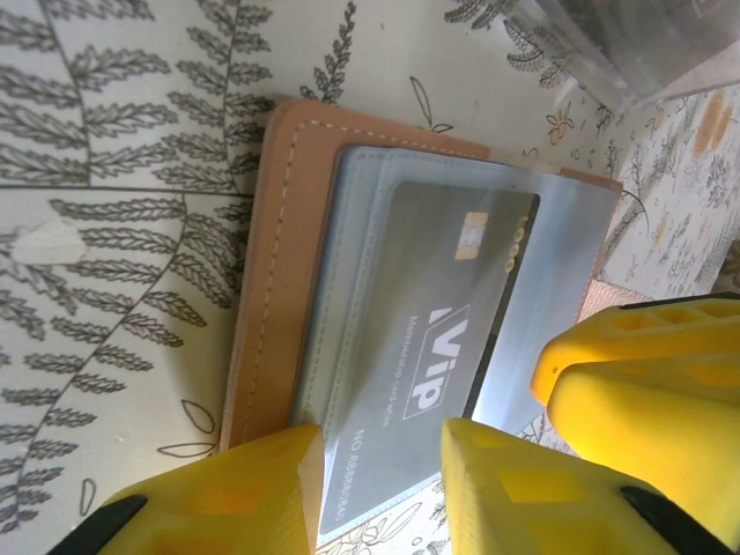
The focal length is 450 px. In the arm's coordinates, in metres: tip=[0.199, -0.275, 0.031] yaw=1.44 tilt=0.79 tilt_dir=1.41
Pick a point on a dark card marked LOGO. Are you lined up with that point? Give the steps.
Dark card marked LOGO: pixel (441, 346)
Going straight down, the gripper lands at: (354, 422)
Offset right in the picture ≈ 0.027 m
Offset up in the picture ≈ 0.007 m
Picture right, in the arm's axes = (cos(yaw), sin(yaw)) = (cos(1.44), sin(1.44)) = (0.130, 0.991)
Picture up, in the arm's axes = (-sin(yaw), cos(yaw)) = (-0.991, 0.130)
Move = offset right · picture right + offset up · picture up = 0.027 · (0.130, 0.991) + 0.007 · (-0.991, 0.130) = (-0.003, 0.028) m
New position = tip + move = (0.199, -0.275) + (-0.003, 0.028) = (0.196, -0.247) m
Length of the move = √((-0.003)² + 0.028²) = 0.028 m
Lined up (within 0.02 m)? 0.028 ≥ 0.02, so no
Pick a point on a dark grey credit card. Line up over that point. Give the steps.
Dark grey credit card: pixel (445, 253)
Going straight down, the gripper lands at: (354, 422)
Offset right in the picture ≈ 0.027 m
Offset up in the picture ≈ 0.032 m
Picture right, in the arm's axes = (cos(yaw), sin(yaw)) = (cos(1.44), sin(1.44)) = (0.130, 0.991)
Picture up, in the arm's axes = (-sin(yaw), cos(yaw)) = (-0.991, 0.130)
Move = offset right · picture right + offset up · picture up = 0.027 · (0.130, 0.991) + 0.032 · (-0.991, 0.130) = (-0.028, 0.031) m
New position = tip + move = (0.199, -0.275) + (-0.028, 0.031) = (0.171, -0.244) m
Length of the move = √((-0.028)² + 0.031²) = 0.042 m
Lined up before the move (within 0.02 m)? 0.042 ≥ 0.02, so no
